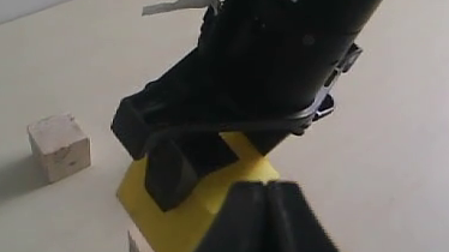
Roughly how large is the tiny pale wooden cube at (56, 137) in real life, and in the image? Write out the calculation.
Actual span ≈ 5.5 cm
Opposite edges: (47, 118), (73, 173)
Span in pixels = √((73 - 47)² + (173 - 118)²) = 61 px
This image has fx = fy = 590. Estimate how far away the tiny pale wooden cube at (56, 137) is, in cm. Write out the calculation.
Distance from the camera = focal length · actual span / span in pixels = 590 · 5.5 / 61 = 53.2 cm
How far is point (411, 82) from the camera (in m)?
0.676
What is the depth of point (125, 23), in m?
0.692
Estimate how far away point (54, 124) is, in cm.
52.0
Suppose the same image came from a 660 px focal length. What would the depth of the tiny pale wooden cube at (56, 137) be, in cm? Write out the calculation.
Distance from the camera = focal length · actual span / span in pixels = 660 · 5.5 / 61 = 59.5 cm
